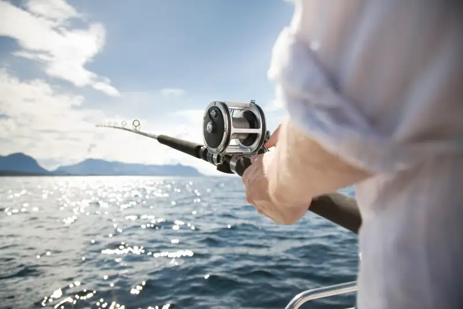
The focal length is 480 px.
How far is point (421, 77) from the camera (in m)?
0.419
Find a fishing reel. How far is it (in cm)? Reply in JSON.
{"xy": [234, 131], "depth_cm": 80.8}
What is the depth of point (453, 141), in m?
0.421
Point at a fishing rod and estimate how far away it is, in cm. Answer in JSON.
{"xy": [238, 148], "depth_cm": 82.8}
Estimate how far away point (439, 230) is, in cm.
42.7
